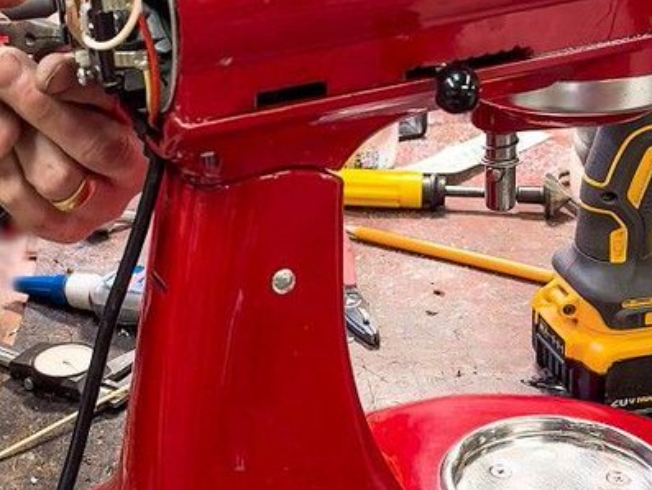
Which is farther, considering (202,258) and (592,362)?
(592,362)

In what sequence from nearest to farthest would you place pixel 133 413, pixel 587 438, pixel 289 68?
pixel 289 68 < pixel 133 413 < pixel 587 438

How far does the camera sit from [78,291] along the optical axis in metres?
1.23

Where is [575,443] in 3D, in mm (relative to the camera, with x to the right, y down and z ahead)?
(170, 135, 1038)

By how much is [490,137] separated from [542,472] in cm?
25

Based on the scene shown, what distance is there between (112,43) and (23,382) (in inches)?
20.5

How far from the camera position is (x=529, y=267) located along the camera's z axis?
1.34 meters

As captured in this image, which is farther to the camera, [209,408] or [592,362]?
[592,362]

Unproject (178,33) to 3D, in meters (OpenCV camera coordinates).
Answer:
(-0.07, -0.10, 0.69)

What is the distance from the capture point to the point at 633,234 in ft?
3.79

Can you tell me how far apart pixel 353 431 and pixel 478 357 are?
35cm

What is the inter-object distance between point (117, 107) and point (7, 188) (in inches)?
4.4

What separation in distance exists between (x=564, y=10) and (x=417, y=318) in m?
0.52

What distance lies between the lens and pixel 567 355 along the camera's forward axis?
1153mm

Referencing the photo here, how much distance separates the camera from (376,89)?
0.76 meters

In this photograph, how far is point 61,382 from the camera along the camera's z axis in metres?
1.12

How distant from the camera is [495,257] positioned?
1360mm

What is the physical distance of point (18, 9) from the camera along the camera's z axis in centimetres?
82

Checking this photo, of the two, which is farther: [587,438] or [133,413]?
[587,438]

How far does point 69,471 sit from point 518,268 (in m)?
0.62

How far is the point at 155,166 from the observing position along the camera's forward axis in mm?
793

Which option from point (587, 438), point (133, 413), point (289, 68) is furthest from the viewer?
point (587, 438)

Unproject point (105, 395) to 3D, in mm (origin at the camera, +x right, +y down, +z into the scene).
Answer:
(-171, 117, 1108)
